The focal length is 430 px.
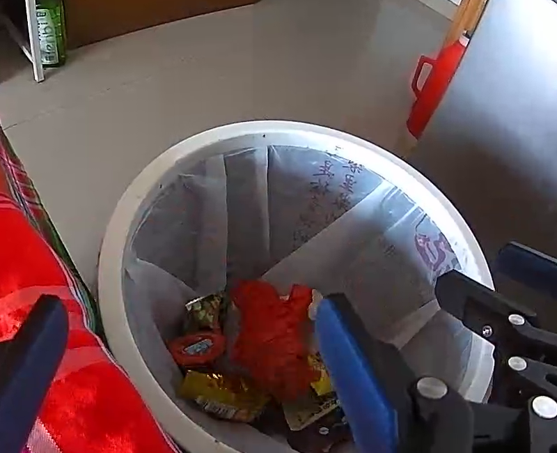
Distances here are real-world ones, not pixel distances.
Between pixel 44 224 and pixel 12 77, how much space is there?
92.6 cm

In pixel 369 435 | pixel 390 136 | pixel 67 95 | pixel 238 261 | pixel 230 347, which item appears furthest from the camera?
pixel 390 136

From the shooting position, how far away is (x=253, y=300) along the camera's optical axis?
32.4 cm

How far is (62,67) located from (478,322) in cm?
114.4

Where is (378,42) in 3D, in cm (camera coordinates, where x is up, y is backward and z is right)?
(69.9, -154.0, 41.7)

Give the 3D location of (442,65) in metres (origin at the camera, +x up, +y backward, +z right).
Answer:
(0.390, -0.988, 0.436)

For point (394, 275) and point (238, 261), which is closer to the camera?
point (394, 275)

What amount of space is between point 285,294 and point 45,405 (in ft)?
0.935

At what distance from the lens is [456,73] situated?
1.949 feet

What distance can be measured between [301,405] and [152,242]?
173mm

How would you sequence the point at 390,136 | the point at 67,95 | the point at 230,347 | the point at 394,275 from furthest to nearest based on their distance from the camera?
the point at 390,136
the point at 67,95
the point at 394,275
the point at 230,347

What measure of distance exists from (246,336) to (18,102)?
0.915 m

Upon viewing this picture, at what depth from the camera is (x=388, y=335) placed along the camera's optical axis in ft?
1.099

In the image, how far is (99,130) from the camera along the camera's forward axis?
2.907 ft

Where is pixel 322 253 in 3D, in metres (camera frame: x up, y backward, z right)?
(-0.023, -0.360, 0.038)

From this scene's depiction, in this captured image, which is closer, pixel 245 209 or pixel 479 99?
pixel 245 209

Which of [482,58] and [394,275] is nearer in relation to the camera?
[394,275]

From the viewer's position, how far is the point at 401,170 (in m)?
0.303

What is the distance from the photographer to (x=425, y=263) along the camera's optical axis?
308 mm

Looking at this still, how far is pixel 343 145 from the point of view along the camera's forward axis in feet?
1.010

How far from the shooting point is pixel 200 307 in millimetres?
340

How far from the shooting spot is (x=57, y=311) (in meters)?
0.095

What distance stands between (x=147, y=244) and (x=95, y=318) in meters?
0.078
